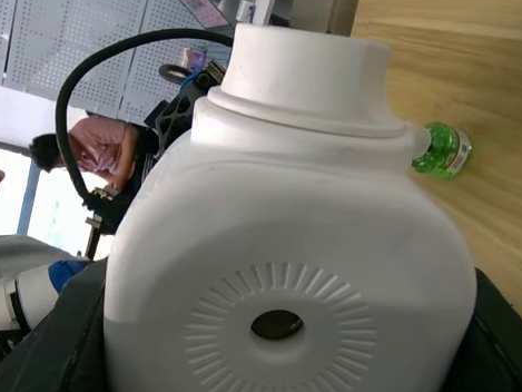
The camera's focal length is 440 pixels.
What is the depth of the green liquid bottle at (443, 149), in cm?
36.4
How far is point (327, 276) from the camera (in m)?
0.064
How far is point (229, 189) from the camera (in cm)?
5.9
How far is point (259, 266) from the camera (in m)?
0.063
